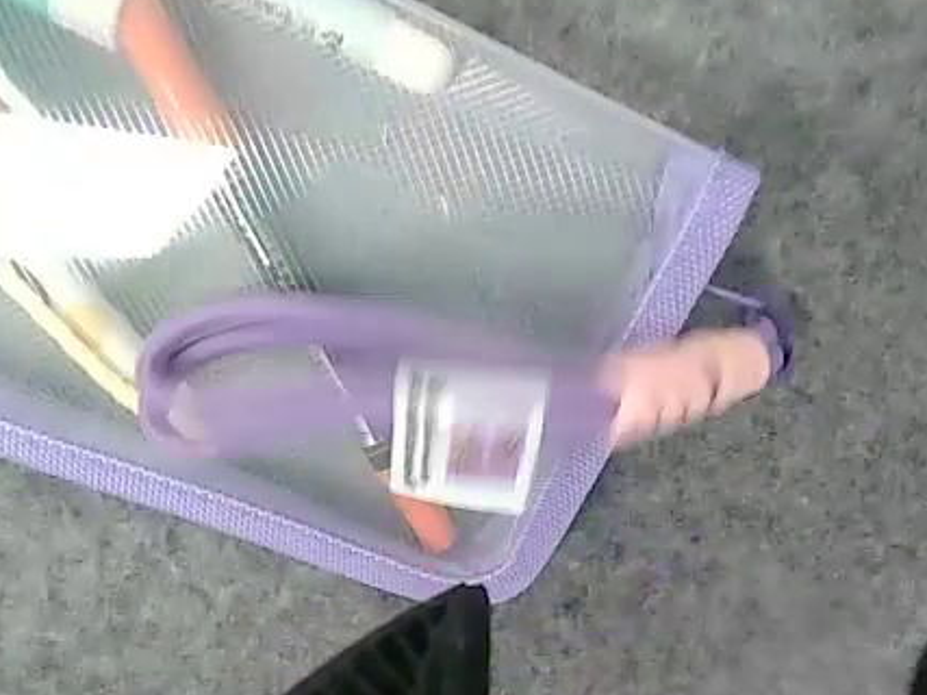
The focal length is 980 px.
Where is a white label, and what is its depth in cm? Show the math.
Pixel: (27, 187)
Edge pixels: (68, 257), (88, 126)
Size in pixels = √((88 − 68)² + (257 − 126)²) = 133 px
Real size ≈ 2.9 cm
Depth = focal length × real size / size in pixels = 980 × 2.9 / 133 = 21.4 cm
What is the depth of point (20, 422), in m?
0.227
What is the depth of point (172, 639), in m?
0.246
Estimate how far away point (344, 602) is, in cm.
24.7
